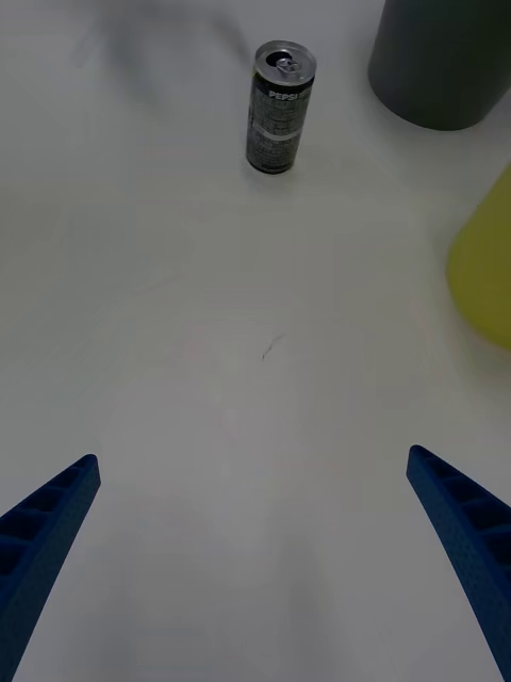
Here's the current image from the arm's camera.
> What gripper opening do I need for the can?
4.9 centimetres
